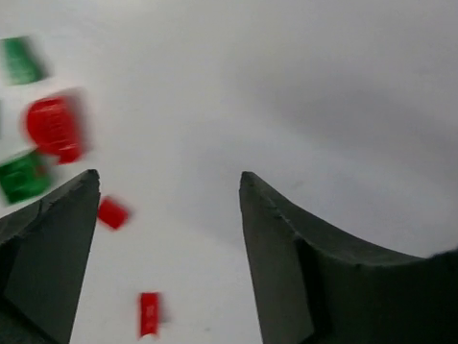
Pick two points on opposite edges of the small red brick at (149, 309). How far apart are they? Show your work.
Physical size ≈ 3.4 cm
Opposite edges: (149, 292), (149, 333)
Size in pixels = 333 − 292 = 41 px
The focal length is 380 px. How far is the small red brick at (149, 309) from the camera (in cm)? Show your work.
Depth = focal length × physical size ÷ size in pixels = 380 × 3.4 ÷ 41 = 31.5 cm
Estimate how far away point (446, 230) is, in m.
0.28
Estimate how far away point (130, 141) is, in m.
0.27
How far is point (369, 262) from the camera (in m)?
0.06
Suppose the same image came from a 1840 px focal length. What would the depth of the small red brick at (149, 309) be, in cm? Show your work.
Depth = focal length × physical size ÷ size in pixels = 1840 × 3.4 ÷ 41 = 152.6 cm
